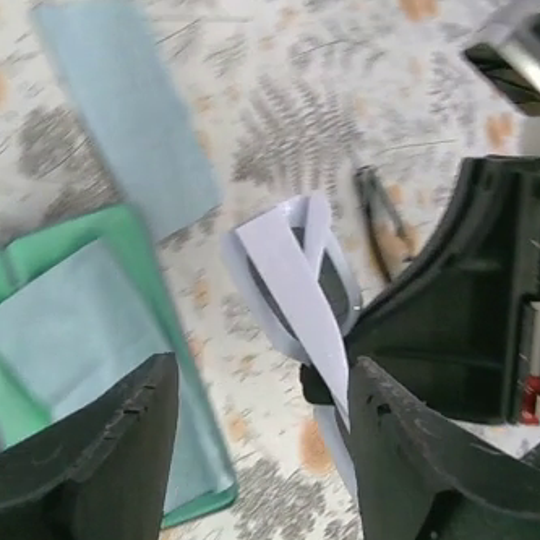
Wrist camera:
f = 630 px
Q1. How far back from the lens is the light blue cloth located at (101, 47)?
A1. around 35.9 cm

